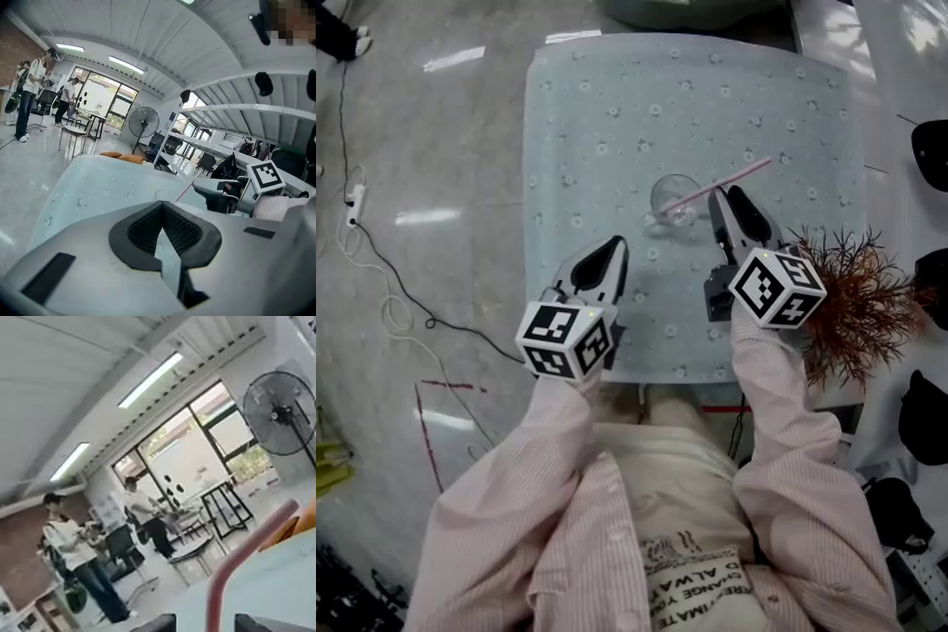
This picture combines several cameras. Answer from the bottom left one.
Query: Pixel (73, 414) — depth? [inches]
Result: 144.7 inches
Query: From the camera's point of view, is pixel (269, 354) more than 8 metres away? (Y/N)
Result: N
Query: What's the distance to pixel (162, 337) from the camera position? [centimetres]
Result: 285.4 centimetres
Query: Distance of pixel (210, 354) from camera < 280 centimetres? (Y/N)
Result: N
